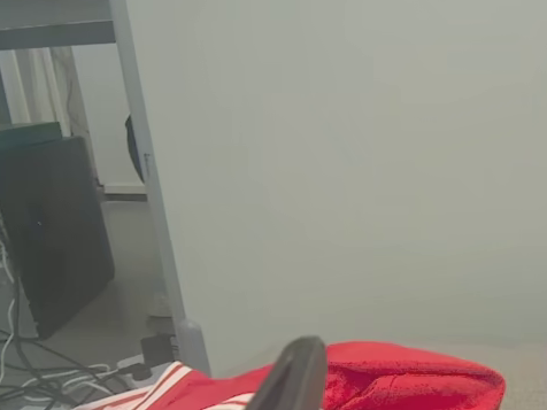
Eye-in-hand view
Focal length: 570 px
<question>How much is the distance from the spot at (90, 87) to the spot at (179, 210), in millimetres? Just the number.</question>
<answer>1654</answer>
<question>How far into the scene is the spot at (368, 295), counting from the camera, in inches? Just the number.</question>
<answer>30.7</answer>
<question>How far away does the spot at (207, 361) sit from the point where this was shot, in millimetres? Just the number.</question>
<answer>922</answer>
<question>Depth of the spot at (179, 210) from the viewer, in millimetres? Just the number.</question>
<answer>863</answer>
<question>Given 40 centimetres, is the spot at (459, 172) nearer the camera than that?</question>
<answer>No</answer>
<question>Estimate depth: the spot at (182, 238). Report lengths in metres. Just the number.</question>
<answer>0.876</answer>
